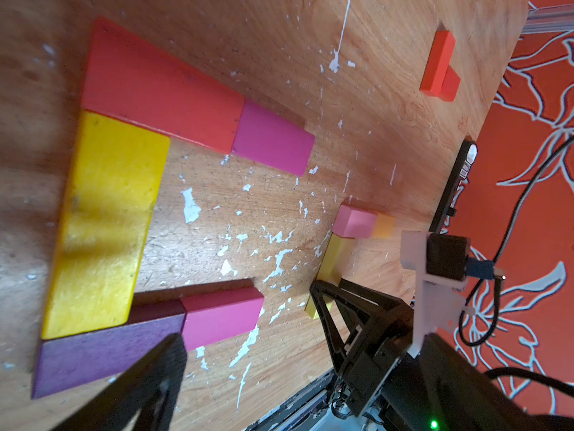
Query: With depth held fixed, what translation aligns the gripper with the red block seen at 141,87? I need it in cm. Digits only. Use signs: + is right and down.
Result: -6.3, -8.5
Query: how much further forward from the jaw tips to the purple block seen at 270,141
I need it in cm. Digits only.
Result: 8.3
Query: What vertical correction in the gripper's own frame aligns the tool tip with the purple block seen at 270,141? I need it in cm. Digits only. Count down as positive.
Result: -5.7
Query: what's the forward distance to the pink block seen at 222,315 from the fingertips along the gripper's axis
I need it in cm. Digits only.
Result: 5.2
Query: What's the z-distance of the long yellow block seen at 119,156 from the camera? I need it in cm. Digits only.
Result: 9.6
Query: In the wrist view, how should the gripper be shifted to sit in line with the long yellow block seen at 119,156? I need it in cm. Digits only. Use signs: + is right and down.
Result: -7.3, -6.2
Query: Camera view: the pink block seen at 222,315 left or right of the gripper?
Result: left
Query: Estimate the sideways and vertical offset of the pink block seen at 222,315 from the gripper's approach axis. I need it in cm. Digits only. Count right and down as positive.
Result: -5.3, 4.5
